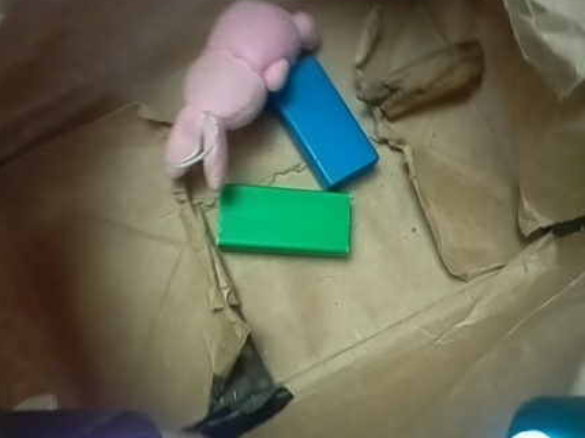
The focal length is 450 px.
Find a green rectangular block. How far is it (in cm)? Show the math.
Position in the image: (270, 220)
Edges: (220, 217), (349, 225)
Size in pixels = sqrt((349 - 220)^2 + (225 - 217)^2) = 129 px
True size: about 6.0 cm
Depth = focal length * true size / size in pixels = 450 * 6.0 / 129 = 20.9 cm
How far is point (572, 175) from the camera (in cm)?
17.4
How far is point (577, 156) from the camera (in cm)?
16.5
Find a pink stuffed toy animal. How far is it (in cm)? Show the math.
Position in the image: (255, 41)
Edges: (170, 174), (283, 9)
Size in pixels = sqrt((283 - 170)^2 + (174 - 9)^2) = 200 px
True size: about 9.2 cm
Depth = focal length * true size / size in pixels = 450 * 9.2 / 200 = 20.7 cm
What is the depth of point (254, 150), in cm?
22.6
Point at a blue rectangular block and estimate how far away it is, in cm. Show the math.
Position in the image: (327, 134)
Edges: (295, 140), (346, 106)
Size in pixels = sqrt((346 - 295)^2 + (140 - 106)^2) = 61 px
True size: about 3.0 cm
Depth = focal length * true size / size in pixels = 450 * 3.0 / 61 = 22.1 cm
